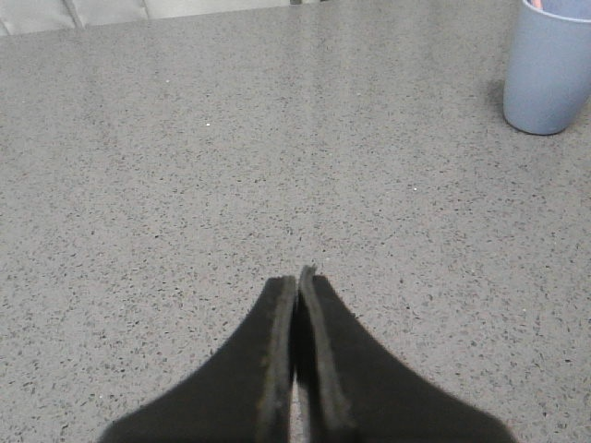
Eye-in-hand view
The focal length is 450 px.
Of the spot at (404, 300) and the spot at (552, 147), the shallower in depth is the spot at (404, 300).
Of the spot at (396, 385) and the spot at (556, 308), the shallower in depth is the spot at (396, 385).
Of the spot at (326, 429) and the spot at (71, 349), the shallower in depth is the spot at (326, 429).
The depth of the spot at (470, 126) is 40.9 centimetres.
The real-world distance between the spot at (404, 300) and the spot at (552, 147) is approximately 20.9 centimetres.
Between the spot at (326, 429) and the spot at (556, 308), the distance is 25.5 centimetres.
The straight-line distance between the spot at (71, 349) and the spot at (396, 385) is 25.1 centimetres.
